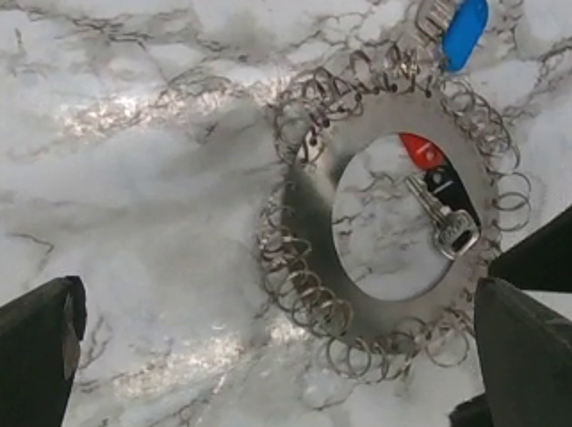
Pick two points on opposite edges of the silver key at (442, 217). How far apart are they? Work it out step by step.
Actual span ≈ 5.0 cm
Endpoints: (414, 177), (466, 249)
Span in the image = sqrt((466 - 414)^2 + (249 - 177)^2) = 89 px
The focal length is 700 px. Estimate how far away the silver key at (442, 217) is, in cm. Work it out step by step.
Distance from the camera = focal length * actual span / span in the image = 700 * 5.0 / 89 = 39.3 cm
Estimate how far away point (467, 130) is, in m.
0.381
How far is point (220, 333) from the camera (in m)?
0.310
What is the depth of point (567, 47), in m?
0.426
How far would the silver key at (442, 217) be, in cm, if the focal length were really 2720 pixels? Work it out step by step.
Distance from the camera = focal length * actual span / span in the image = 2720 * 5.0 / 89 = 152.8 cm
